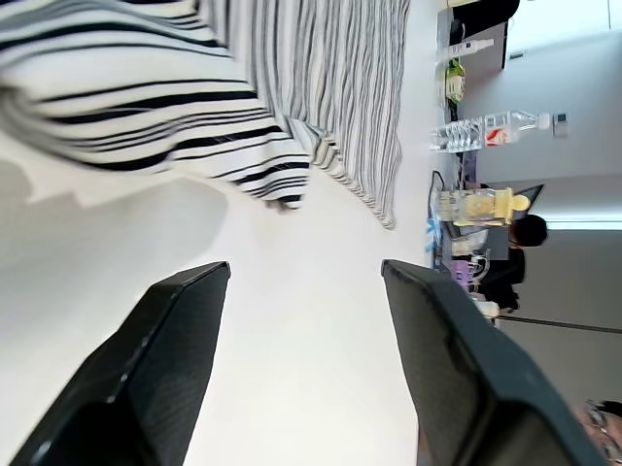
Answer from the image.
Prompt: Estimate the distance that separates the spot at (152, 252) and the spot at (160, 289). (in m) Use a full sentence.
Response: Measured point to point, the spot at (152, 252) and the spot at (160, 289) are 0.054 m apart.

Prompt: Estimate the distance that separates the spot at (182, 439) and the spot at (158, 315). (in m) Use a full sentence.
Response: Measured point to point, the spot at (182, 439) and the spot at (158, 315) are 0.031 m apart.

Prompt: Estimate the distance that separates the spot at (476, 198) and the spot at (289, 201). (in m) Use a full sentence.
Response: Measured point to point, the spot at (476, 198) and the spot at (289, 201) are 0.703 m apart.

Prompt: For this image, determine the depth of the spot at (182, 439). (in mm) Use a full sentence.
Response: The distance from the camera to the spot at (182, 439) is 69 mm.

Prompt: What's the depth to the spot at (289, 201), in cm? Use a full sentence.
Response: The spot at (289, 201) is at a depth of 18.7 cm.

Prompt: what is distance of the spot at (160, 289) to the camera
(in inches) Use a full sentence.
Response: The estimated depth of the spot at (160, 289) from the camera is 2.8 in.

